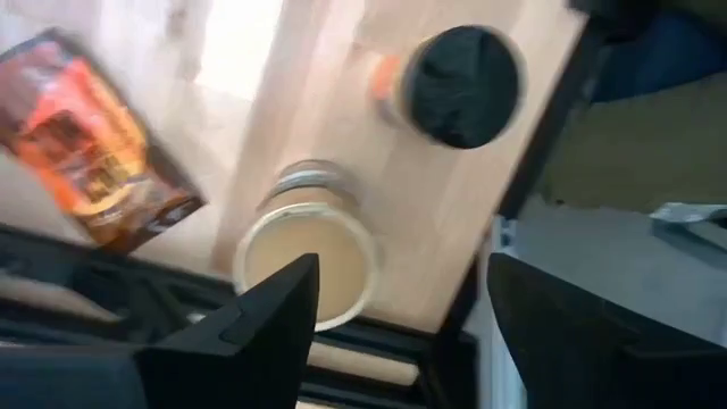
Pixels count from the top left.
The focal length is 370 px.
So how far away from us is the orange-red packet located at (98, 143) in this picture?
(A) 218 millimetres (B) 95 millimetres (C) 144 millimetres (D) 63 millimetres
(A) 218 millimetres
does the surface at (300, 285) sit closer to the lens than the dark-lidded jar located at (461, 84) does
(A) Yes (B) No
(A) Yes
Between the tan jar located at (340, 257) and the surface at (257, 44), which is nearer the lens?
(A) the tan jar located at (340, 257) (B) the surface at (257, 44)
(A) the tan jar located at (340, 257)
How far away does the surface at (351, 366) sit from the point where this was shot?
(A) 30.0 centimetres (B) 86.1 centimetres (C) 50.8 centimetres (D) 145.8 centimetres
(A) 30.0 centimetres
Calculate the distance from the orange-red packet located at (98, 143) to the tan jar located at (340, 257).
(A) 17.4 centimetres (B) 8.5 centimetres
(A) 17.4 centimetres
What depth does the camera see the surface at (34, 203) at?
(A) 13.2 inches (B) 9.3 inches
(B) 9.3 inches
